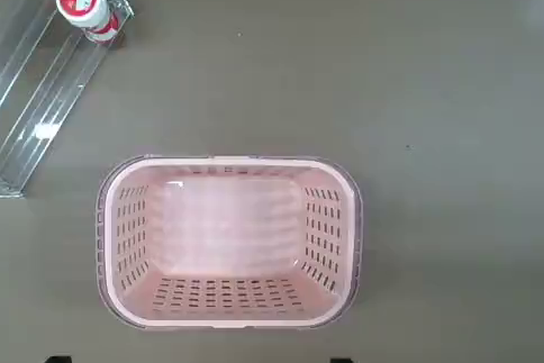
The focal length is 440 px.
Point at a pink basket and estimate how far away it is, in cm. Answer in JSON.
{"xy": [214, 242], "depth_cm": 66.6}
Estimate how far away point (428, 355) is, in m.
0.704
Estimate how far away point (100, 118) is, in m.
0.643
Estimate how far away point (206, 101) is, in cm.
64.6
